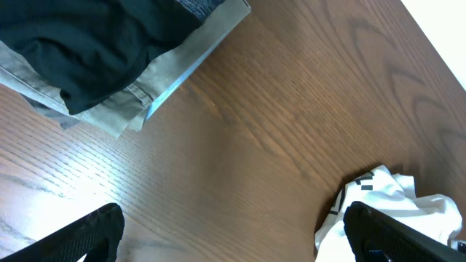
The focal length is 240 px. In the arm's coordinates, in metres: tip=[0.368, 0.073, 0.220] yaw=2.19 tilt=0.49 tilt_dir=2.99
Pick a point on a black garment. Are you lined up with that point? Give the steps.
Black garment: at (89, 42)
Going straight down, the gripper lands at: (172, 138)
Error right in the image ≈ -0.076 m
Error up in the image ≈ 0.096 m
Image right, in the arm's axes = (cos(yaw), sin(yaw)) = (cos(2.19), sin(2.19)) = (-0.580, 0.814)
Image up, in the arm's axes = (-sin(yaw), cos(yaw)) = (-0.814, -0.580)
Move = error right × image right + error up × image up = -0.076 × (-0.580, 0.814) + 0.096 × (-0.814, -0.580) = (-0.034, -0.118) m
Goal = tip + move = (0.368, 0.073) + (-0.034, -0.118) = (0.334, -0.045) m
Distance to move = √((-0.034)² + (-0.118)²) = 0.123 m
Lined up (within 0.02 m)? 0.123 ≥ 0.02, so no
